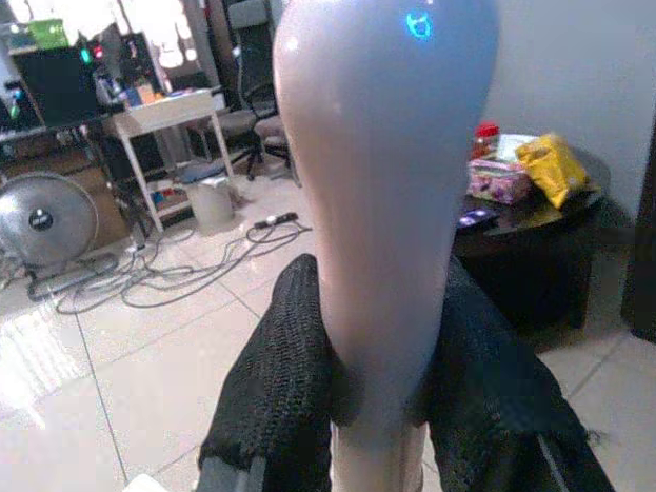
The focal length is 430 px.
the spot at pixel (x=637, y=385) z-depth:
1.004 m
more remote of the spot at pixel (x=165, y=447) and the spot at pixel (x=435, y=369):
the spot at pixel (x=165, y=447)
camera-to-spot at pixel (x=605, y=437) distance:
0.905 m
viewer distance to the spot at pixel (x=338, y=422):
0.078 m
